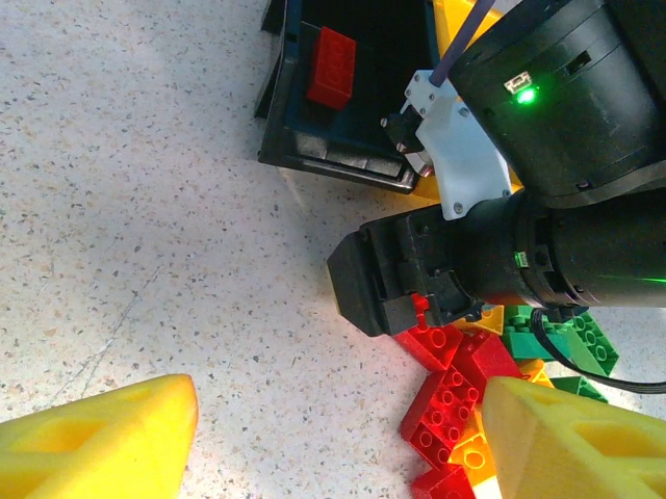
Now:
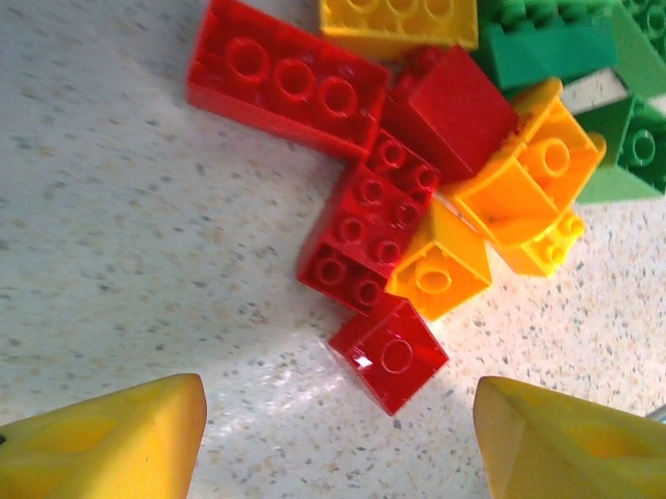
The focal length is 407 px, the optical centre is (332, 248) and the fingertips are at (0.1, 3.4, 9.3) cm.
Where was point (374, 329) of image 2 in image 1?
[442, 481]
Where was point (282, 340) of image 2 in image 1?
[383, 478]
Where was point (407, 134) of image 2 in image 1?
[464, 371]
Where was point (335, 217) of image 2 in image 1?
[428, 408]
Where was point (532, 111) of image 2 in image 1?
[530, 374]
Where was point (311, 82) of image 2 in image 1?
[428, 330]
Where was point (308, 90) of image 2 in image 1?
[426, 330]
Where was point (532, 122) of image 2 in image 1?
[529, 379]
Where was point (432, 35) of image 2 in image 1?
[482, 325]
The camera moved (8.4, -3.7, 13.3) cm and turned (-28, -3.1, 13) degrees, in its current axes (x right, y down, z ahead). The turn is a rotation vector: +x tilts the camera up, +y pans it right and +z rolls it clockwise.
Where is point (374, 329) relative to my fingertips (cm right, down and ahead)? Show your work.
Match in image 1: (442, 481)
Lens distortion: small
With the camera's turn undone = (442, 481) rotated by (28, 3.1, -13) degrees = (475, 235)
Disparity in x = 475 - 374 = 101 px
Pixels from centre = 475 - 332 = 143 px
Depth = (focal length · move right - pixels from centre · move ahead) / disparity = (407 · 8.4 - 143 · 13.3) / 101 = (3418.8 - 1901.9) / 101 = 1516.9 / 101 = 15.0 cm
Right of the camera = (x - centre x) · depth / focal length = (374 - 332) · 15.0 / 407 = 1.5 cm
Down from the camera = (y - centre y) · depth / focal length = (329 - 248) · 15.0 / 407 = 3.0 cm
From the fingertips = (right, down, depth) - fingertips = (1.5, 3.0, 15.0) - (0.1, 3.4, 9.3) = (1.4, -0.4, 5.7) cm
Between the fingers? no
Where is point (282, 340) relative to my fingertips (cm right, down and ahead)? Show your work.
Match in image 1: (383, 478)
Lens distortion: small
With the camera's turn undone = (383, 478) rotated by (28, 3.1, -13) degrees = (422, 244)
Disparity in x = 422 - 282 = 140 px
Pixels from centre = 422 - 332 = 90 px
Depth = (focal length · move right - pixels from centre · move ahead) / disparity = (407 · 8.4 - 90 · 13.3) / 140 = (3418.8 - 1197) / 140 = 2221.8 / 140 = 15.9 cm
Right of the camera = (x - centre x) · depth / focal length = (282 - 332) · 15.9 / 407 = -2.0 cm
Down from the camera = (y - centre y) · depth / focal length = (340 - 248) · 15.9 / 407 = 3.6 cm
From the fingertips = (right, down, depth) - fingertips = (-2.0, 3.6, 15.9) - (0.1, 3.4, 9.3) = (-2.1, 0.2, 6.6) cm
Between the fingers? no
